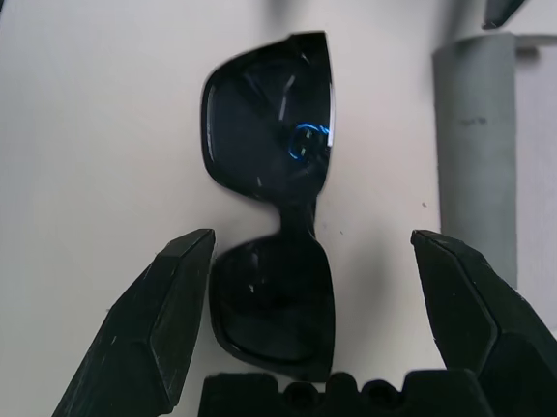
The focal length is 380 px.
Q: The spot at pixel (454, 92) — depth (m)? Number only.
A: 0.169
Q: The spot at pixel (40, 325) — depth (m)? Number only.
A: 0.150
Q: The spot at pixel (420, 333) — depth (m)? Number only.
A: 0.193
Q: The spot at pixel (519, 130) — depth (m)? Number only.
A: 0.190
